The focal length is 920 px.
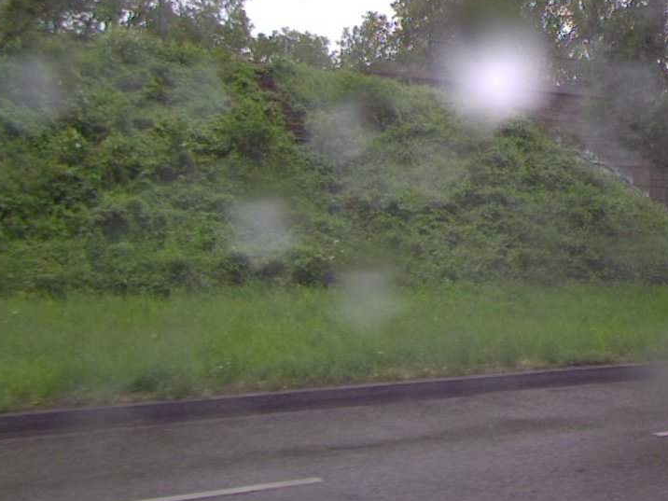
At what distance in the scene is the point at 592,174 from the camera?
25939 millimetres

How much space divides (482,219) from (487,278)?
3867 mm

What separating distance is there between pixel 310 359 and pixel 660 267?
1218cm

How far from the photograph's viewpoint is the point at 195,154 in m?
20.7

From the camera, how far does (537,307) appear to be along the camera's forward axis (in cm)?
1414

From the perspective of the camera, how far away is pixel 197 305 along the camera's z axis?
14.2 meters

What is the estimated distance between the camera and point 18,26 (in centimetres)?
1388

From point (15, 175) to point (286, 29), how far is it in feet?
210

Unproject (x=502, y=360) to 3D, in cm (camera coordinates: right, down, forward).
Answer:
(200, 126, 1079)

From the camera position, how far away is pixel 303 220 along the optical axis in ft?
60.9

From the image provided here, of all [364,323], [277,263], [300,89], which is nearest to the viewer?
[364,323]

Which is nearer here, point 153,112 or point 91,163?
point 91,163

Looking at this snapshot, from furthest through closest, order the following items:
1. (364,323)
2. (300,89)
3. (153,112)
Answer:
(300,89) → (153,112) → (364,323)

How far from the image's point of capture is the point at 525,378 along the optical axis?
10554mm

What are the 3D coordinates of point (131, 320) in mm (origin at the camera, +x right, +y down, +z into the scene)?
(-2719, 906, 13231)

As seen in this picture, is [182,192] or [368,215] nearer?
[182,192]

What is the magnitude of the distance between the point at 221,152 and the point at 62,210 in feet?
13.8

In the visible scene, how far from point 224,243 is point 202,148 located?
17.1ft

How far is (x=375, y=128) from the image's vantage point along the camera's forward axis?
23.8 metres

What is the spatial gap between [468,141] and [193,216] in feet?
29.5

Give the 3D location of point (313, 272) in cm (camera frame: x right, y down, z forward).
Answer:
(-31, 38, 1667)

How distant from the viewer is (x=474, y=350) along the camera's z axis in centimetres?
1094

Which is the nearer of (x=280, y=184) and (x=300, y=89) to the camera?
(x=280, y=184)
